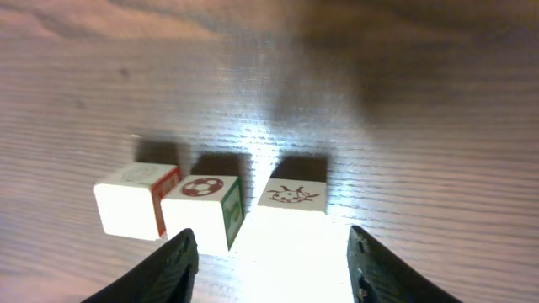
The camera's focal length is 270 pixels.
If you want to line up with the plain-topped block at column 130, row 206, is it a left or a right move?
The answer is left.

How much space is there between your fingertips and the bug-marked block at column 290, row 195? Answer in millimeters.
Looks like 42 millimeters.

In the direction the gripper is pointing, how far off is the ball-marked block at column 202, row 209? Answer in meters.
Around 0.035 meters to go.

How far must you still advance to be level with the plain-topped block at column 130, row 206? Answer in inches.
1.6 inches along the approach axis.

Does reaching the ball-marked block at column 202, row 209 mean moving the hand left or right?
For the ball-marked block at column 202, row 209, it's left.

